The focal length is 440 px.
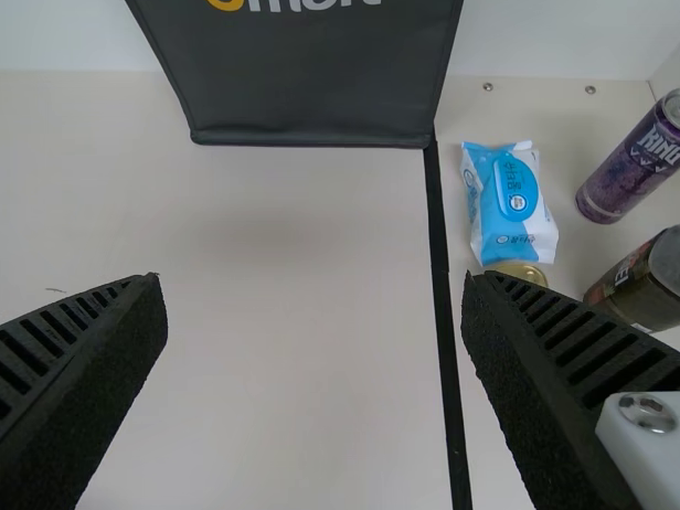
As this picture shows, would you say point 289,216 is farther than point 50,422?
Yes

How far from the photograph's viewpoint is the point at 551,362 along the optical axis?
7.8cm

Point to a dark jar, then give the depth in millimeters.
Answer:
(654, 283), 345 millimeters

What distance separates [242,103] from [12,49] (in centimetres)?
34.1

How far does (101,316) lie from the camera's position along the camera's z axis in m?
0.091

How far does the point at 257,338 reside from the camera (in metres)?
0.440

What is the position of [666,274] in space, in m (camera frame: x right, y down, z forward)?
(0.261, 0.015, 0.340)

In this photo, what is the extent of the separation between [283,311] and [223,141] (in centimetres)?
23.4

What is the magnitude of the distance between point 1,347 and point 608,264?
53.8 centimetres

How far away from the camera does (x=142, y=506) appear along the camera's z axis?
1.234 feet

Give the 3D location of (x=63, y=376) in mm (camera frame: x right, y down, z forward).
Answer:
(-47, 21, 74)

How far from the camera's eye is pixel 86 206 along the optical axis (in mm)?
505

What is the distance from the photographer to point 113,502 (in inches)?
14.86

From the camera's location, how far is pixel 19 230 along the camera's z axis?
0.492 m

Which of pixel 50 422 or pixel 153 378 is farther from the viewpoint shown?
pixel 153 378

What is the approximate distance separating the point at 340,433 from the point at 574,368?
1.181ft

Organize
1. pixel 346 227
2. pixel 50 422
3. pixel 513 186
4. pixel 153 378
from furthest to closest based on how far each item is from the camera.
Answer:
pixel 346 227
pixel 513 186
pixel 153 378
pixel 50 422

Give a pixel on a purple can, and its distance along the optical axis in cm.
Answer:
(643, 151), 39.7 cm

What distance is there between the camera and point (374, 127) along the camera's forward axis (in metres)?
0.522
